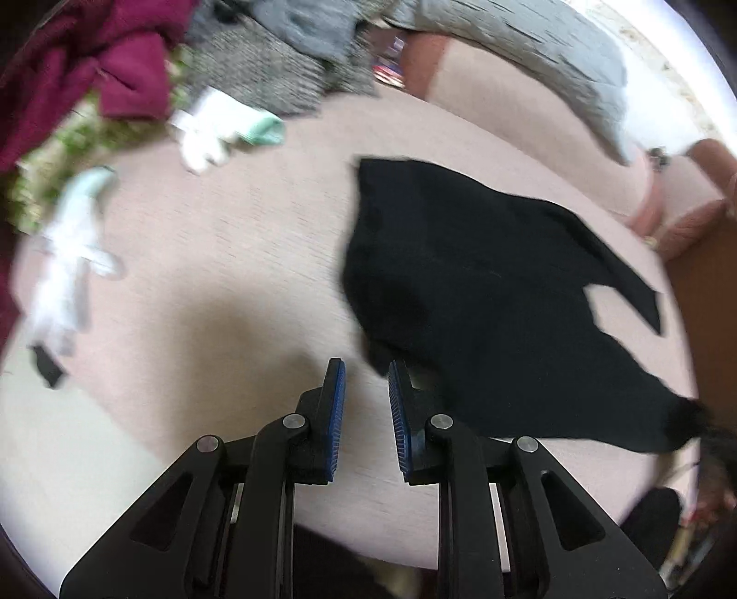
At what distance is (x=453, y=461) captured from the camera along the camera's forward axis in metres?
0.06

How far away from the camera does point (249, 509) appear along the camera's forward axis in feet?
0.14

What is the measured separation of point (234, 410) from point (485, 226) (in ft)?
0.86

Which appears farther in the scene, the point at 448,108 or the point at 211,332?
the point at 448,108

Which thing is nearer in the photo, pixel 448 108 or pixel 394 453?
pixel 394 453

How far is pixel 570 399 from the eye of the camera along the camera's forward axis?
0.589ft

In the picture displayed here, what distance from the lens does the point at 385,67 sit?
48.1 cm

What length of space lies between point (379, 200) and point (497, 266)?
119mm

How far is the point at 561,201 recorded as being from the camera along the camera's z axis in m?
0.39

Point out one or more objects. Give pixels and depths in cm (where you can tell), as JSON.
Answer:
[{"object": "grey quilted pillow", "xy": [530, 51]}, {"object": "pink quilted bed", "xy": [240, 258], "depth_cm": 18.5}]

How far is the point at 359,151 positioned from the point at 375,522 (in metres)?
0.35

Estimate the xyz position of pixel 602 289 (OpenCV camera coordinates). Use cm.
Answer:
(33.3, -1.7, 29.3)

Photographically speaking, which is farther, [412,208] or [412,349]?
[412,208]

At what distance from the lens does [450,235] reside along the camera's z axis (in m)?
0.23

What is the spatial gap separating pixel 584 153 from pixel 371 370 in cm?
69.3

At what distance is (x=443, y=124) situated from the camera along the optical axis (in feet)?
1.38

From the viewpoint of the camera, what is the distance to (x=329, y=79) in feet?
1.09

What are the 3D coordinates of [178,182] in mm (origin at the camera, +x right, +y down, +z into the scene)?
(-179, -114, 211)
